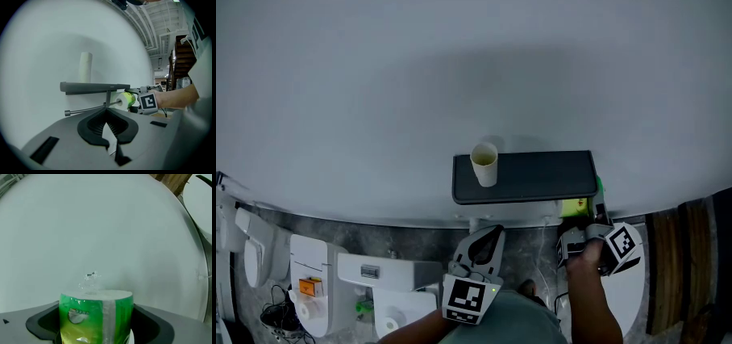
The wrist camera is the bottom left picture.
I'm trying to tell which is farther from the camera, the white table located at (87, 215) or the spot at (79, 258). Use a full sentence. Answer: Between the spot at (79, 258) and the white table located at (87, 215), the one that lies farther from the camera is the white table located at (87, 215).
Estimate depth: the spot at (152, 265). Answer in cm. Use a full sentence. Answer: The spot at (152, 265) lies at roughly 19.9 cm from the camera.
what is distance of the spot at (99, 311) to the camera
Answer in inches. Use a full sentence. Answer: From the viewpoint of this photo, the spot at (99, 311) is 2.2 in away.
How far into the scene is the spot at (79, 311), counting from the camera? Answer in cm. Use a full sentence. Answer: In this image, the depth of the spot at (79, 311) is roughly 5.7 cm.
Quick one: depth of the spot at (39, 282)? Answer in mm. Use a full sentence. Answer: The camera sees the spot at (39, 282) at a depth of 130 mm.
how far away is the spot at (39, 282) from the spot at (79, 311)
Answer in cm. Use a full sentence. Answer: In the real scene, the spot at (79, 311) and the spot at (39, 282) are separated by 15.7 cm, point to point.
